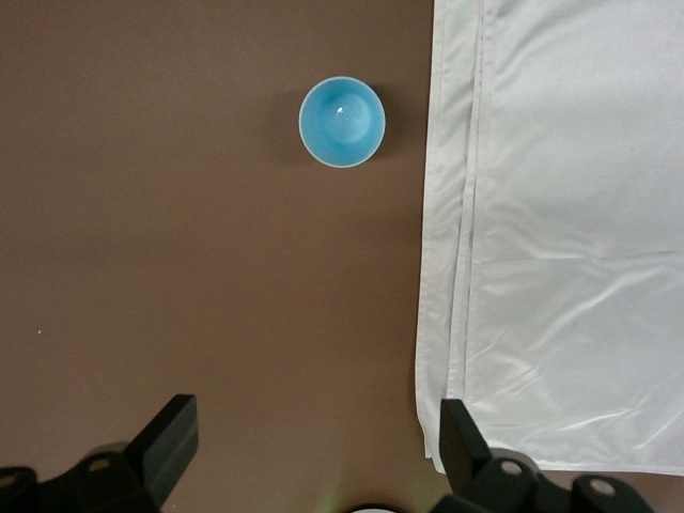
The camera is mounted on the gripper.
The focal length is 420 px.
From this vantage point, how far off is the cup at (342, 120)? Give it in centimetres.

43.2

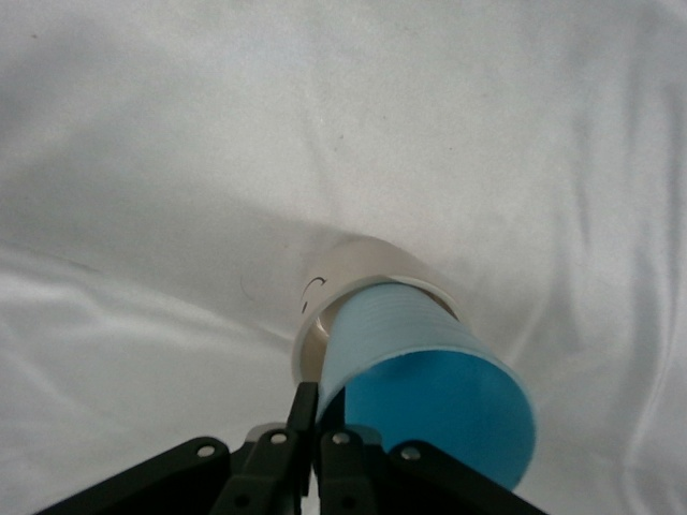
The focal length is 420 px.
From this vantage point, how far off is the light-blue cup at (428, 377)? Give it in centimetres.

22.1

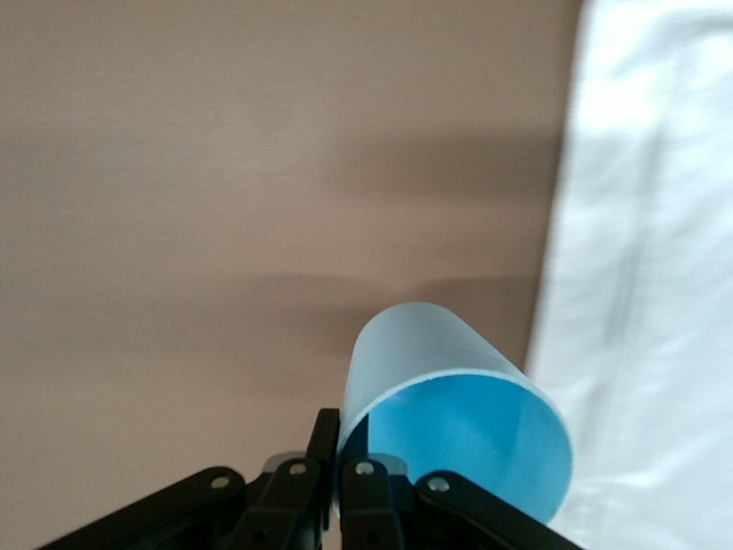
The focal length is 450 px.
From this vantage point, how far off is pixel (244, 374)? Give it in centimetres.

26.5

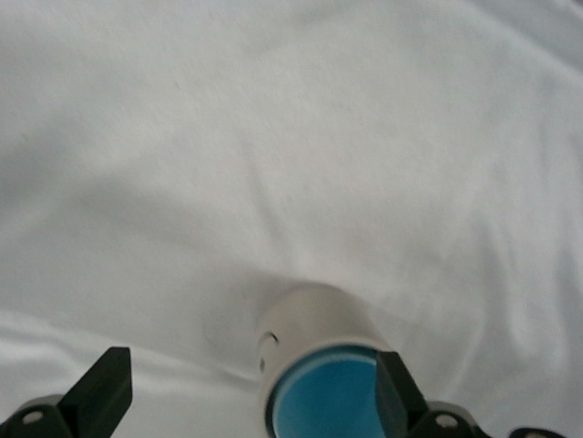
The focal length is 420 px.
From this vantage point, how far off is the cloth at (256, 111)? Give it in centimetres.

27.0

